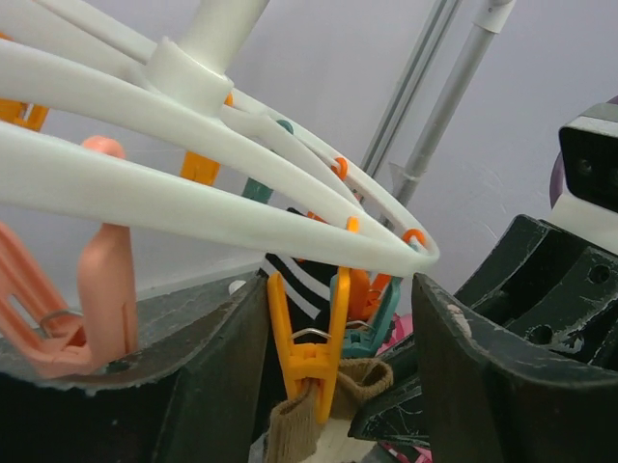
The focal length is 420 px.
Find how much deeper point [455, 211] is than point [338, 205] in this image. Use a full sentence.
From the camera, point [455, 211] is more distant than point [338, 205] by 58.4 cm.
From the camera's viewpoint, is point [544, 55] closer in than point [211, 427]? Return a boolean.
false
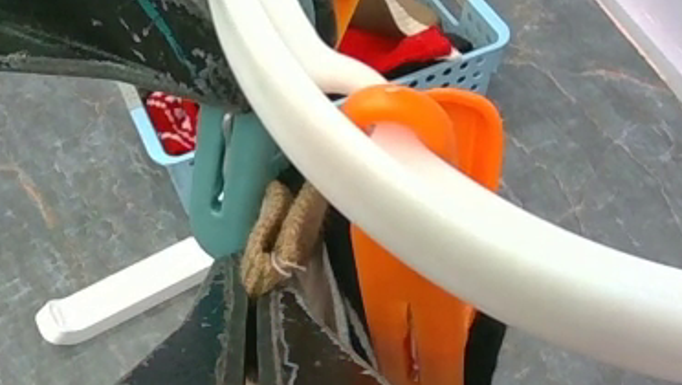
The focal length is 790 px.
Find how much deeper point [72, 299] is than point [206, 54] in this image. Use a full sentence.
From the camera, point [72, 299] is more distant than point [206, 54] by 43.6 cm.
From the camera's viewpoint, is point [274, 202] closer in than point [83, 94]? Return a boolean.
true
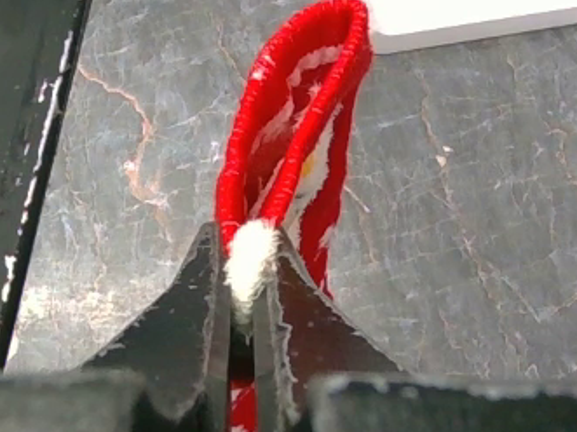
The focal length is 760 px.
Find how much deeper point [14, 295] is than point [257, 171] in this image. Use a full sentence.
From the camera, point [14, 295] is more distant than point [257, 171] by 23.6 cm.
